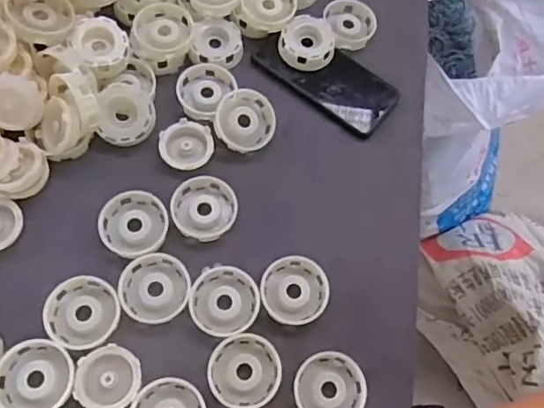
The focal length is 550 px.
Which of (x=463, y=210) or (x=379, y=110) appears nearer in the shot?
(x=379, y=110)

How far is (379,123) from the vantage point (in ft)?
1.875

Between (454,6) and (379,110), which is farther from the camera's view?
(454,6)

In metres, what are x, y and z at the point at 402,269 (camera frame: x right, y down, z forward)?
(0.129, 0.065, 0.541)

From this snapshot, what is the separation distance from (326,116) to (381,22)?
0.134 metres

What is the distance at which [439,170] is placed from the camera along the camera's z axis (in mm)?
807

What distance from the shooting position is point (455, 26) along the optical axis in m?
0.869

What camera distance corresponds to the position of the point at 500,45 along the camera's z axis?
2.340 ft

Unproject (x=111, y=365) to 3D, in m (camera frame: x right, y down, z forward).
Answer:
(-0.137, 0.138, 0.472)

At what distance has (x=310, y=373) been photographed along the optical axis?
486 millimetres

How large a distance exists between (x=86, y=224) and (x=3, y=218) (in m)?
0.073

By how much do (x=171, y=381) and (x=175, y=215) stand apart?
0.149 m

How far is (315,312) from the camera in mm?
502

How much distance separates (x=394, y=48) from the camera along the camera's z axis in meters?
0.607

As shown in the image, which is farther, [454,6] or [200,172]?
[454,6]

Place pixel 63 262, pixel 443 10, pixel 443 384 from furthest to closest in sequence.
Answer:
pixel 443 384, pixel 443 10, pixel 63 262

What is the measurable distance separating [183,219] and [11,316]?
16.9 centimetres

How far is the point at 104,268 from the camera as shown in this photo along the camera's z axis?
50.1 centimetres

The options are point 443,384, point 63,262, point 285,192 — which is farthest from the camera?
point 443,384

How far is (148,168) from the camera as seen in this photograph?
539mm

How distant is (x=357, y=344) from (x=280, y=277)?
0.092m

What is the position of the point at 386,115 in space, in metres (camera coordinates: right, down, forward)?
(0.120, -0.093, 0.573)

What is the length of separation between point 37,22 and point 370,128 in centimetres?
34.2
